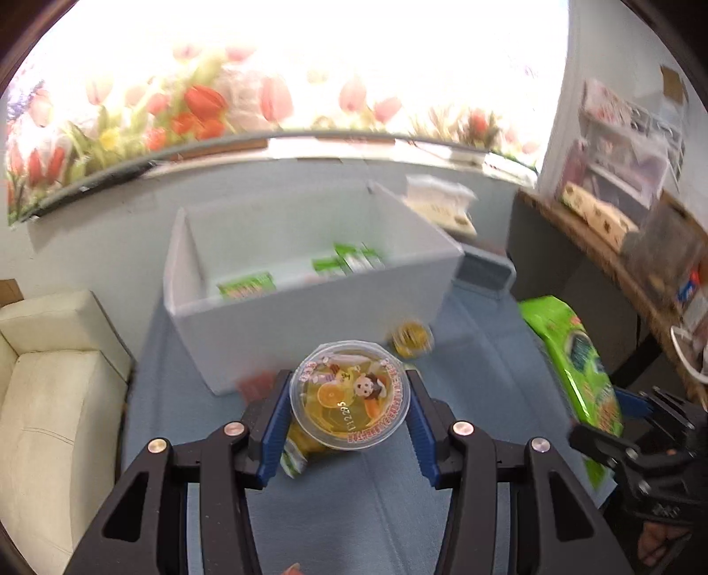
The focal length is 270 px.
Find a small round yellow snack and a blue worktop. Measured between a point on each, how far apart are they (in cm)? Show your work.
Small round yellow snack: pixel (411, 338), depth ~ 29.6 cm
Blue worktop: pixel (390, 508), depth ~ 18.9 cm
Offset in the image plane ~ 14.5 cm
Depth offset = 29.6 - 18.9 = 10.7 cm
Total distance = sqrt(offset in the image plane**2 + depth offset**2) = sqrt(14.5**2 + 10.7**2) = 18.0 cm
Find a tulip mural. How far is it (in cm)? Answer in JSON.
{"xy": [199, 110], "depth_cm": 33.0}
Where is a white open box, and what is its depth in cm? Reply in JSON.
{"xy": [309, 327], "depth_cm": 24.4}
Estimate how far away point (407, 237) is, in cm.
35.8
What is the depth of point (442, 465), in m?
0.06
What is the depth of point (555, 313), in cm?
16.2
